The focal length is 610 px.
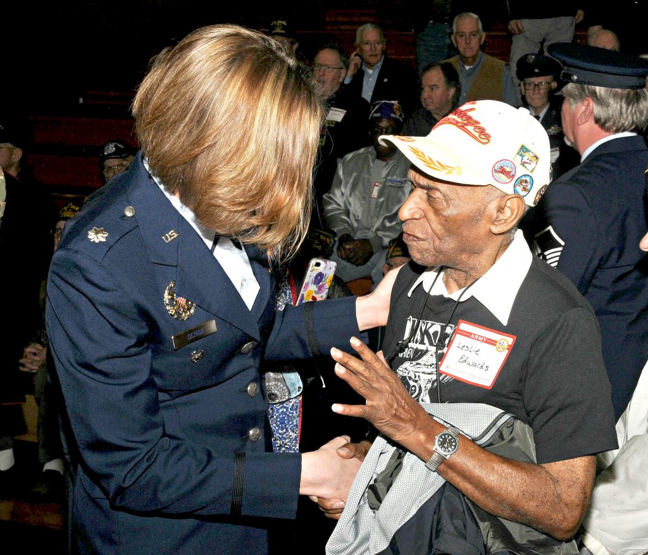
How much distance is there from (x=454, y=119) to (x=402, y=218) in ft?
0.93

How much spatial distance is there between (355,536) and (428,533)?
0.20 meters

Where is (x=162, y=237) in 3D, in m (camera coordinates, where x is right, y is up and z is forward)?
(-0.37, 0.09, 1.42)

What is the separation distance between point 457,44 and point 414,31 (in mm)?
1630

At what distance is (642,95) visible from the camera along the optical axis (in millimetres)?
2408

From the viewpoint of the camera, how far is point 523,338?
1436 millimetres

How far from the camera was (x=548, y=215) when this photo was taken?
7.52ft

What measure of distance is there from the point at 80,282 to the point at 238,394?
0.51 metres

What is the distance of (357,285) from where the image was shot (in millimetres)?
4488

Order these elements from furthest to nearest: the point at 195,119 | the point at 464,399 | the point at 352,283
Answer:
the point at 352,283, the point at 464,399, the point at 195,119

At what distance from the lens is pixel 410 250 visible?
1.67m

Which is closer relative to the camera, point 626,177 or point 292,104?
point 292,104

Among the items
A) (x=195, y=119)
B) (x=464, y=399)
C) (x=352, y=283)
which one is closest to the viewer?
(x=195, y=119)

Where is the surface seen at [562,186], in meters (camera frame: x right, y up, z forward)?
(0.91, 0.35, 2.33)

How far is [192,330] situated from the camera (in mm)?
1436

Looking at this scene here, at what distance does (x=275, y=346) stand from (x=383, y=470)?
0.55m

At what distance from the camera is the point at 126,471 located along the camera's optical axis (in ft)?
4.40

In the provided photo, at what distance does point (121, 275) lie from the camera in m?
1.31

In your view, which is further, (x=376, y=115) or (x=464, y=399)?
(x=376, y=115)

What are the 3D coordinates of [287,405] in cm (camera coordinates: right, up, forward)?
(-14, -49, 237)

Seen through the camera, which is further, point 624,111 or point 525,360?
point 624,111

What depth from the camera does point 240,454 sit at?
148cm

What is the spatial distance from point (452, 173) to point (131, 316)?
32.2 inches
